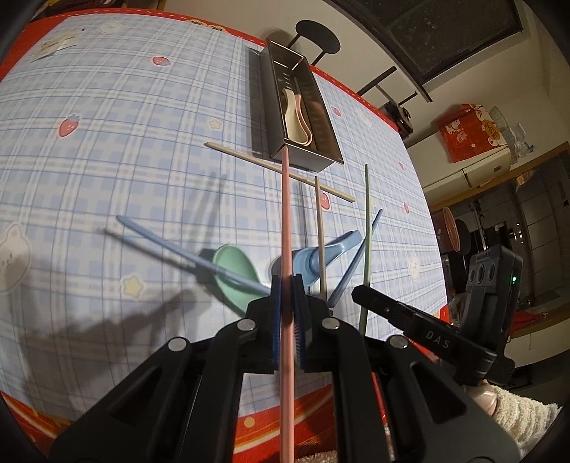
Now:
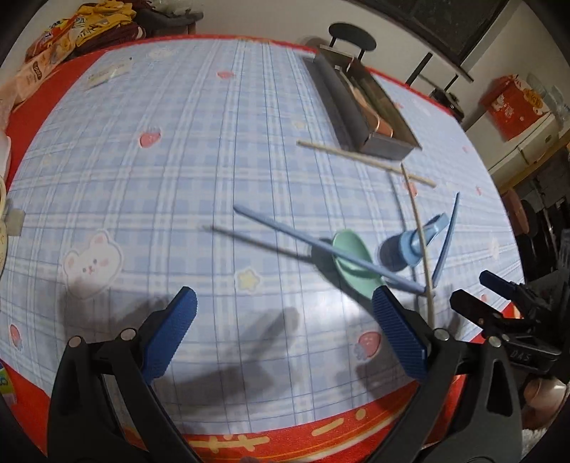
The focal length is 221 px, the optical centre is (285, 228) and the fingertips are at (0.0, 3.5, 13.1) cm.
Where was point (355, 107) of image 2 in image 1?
[278, 111]
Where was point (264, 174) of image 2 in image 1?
[162, 176]
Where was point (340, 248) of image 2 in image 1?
[222, 263]
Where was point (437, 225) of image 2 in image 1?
[344, 243]
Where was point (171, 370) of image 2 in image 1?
[71, 365]
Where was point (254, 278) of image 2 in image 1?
[138, 284]
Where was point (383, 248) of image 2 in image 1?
[276, 264]
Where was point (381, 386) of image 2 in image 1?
[269, 397]
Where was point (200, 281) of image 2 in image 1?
[91, 283]
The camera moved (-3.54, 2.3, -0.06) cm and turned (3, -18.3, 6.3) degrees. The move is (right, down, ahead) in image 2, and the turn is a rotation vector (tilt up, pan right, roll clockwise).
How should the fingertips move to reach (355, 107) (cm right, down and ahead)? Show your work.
Same point in image 1: (278, 111)
Lens distortion: too large to triangulate
Depth ≈ 23.7 cm
Right of the camera ≈ 8.9 cm
Down from the camera ≈ -15.4 cm
Offset = (right, down, depth) - fingertips = (8.9, -15.4, 23.7) - (0.0, 3.5, 13.1) = (8.9, -18.9, 10.6) cm
If I closed now, would that point be between the fingertips? no
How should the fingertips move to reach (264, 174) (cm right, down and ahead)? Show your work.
Same point in image 1: (162, 176)
Lens distortion: too large to triangulate
Depth ≈ 20.3 cm
Right of the camera = (x - centre x) × depth / focal length = (264 - 285) × 20.3 / 221 = -1.9 cm
Down from the camera = (y - centre y) × depth / focal length = (174 - 228) × 20.3 / 221 = -5.0 cm
Offset = (right, down, depth) - fingertips = (-1.9, -5.0, 20.3) - (0.0, 3.5, 13.1) = (-1.9, -8.5, 7.2) cm
If I closed now, would that point be between the fingertips? no
